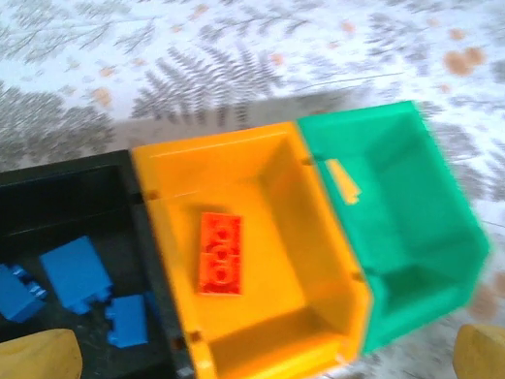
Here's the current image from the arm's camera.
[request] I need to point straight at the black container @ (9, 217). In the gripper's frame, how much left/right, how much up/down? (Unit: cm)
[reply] 16.7cm to the left, 4.3cm down
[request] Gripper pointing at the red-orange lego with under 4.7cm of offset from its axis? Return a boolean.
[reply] false
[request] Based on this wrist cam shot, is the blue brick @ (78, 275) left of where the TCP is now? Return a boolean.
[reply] true
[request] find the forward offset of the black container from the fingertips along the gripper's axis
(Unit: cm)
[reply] 14.9cm
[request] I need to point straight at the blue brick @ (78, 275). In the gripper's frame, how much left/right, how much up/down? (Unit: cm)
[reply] 12.1cm to the left, 7.6cm down
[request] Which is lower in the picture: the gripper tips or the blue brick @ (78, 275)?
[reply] the gripper tips
